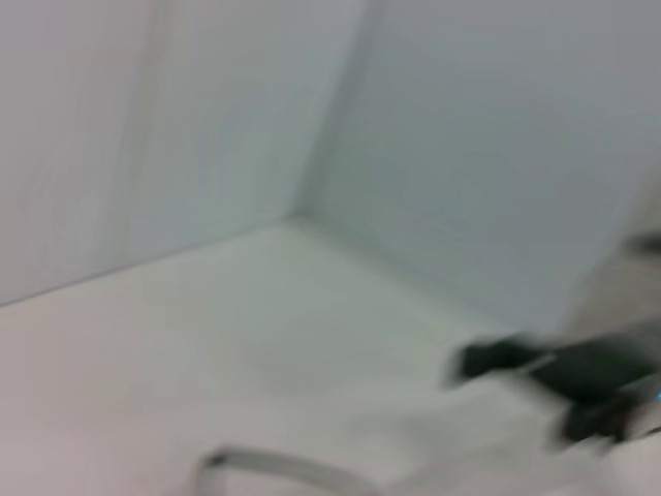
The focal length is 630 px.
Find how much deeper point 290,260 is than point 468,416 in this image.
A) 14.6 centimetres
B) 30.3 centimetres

A

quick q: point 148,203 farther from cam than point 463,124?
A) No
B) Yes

A

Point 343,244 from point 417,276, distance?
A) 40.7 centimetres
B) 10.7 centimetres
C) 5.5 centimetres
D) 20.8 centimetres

B

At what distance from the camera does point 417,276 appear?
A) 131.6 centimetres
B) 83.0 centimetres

B

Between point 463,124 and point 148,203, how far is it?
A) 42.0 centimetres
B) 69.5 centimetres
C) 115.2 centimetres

A

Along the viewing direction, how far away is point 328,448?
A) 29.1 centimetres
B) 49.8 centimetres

B

